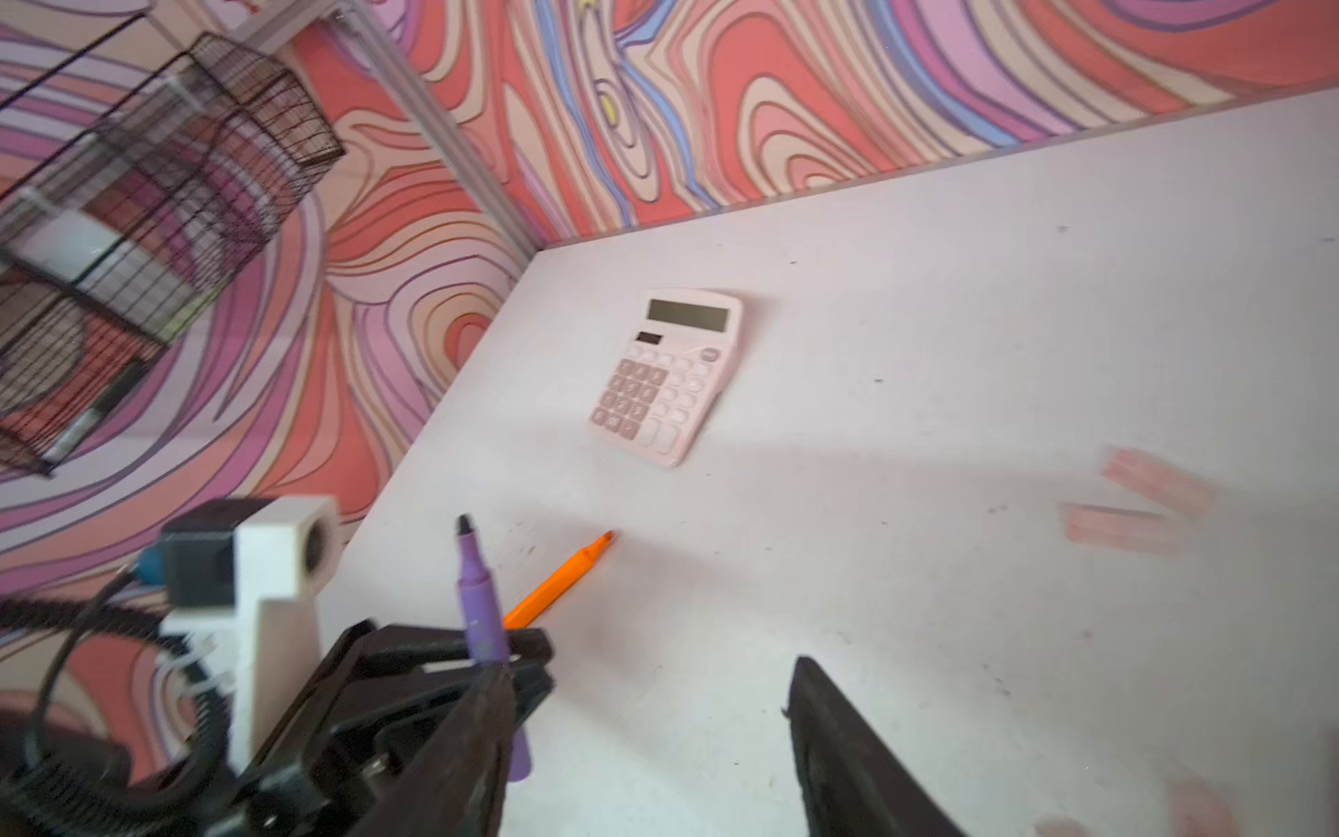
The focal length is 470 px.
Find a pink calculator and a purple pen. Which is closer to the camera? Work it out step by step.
Pink calculator: at (670, 377), depth ≈ 41.0 cm
Purple pen: at (478, 593), depth ≈ 18.9 cm
Depths: 18.9 < 41.0
Answer: purple pen
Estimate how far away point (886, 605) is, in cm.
25.6
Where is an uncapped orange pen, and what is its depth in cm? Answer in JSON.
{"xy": [562, 579], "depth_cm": 36.3}
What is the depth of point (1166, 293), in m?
0.270
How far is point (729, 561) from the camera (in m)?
0.316
